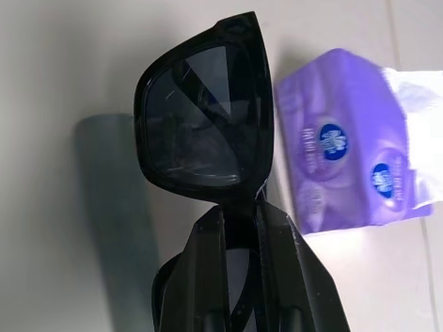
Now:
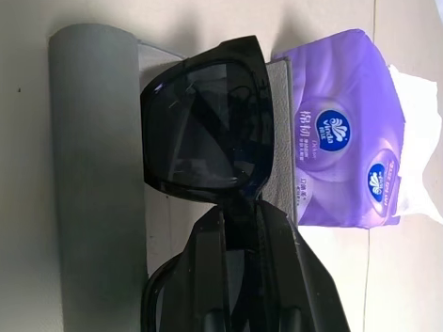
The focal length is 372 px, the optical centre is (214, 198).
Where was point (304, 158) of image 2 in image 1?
[314, 170]
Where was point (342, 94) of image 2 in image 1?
[334, 108]
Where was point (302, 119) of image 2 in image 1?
[306, 136]
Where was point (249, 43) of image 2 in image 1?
moved
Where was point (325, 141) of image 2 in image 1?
[328, 152]
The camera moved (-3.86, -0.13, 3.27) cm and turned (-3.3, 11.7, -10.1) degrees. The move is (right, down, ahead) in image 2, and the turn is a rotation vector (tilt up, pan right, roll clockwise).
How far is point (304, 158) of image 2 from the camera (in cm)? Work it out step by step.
In image 1: (314, 170)
Lens distortion: small
With the camera's turn undone = (314, 170) rotated by (3.3, -11.7, 10.1) degrees = (241, 161)
Shift in x = 241 - 304 = -63 px
Pixels from centre = 241 - 214 = 27 px
Depth = (focal length * move right - pixels from centre * move ahead) / shift = (372 * (-3.86) - 27 * 3.27) / (-63) = (-1435.92 - 88.29) / (-63) = -1524.21 / (-63) = 24.2 cm
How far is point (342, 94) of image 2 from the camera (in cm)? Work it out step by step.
In image 1: (334, 108)
Lens distortion: small
With the camera's turn undone = (334, 108) rotated by (3.3, -11.7, 10.1) degrees = (271, 105)
Shift in x = 271 - 342 = -71 px
Pixels from centre = 271 - 214 = 57 px
Depth = (focal length * move right - pixels from centre * move ahead) / shift = (372 * (-3.86) - 57 * 3.27) / (-71) = (-1435.92 - 186.39) / (-71) = -1622.31 / (-71) = 22.8 cm
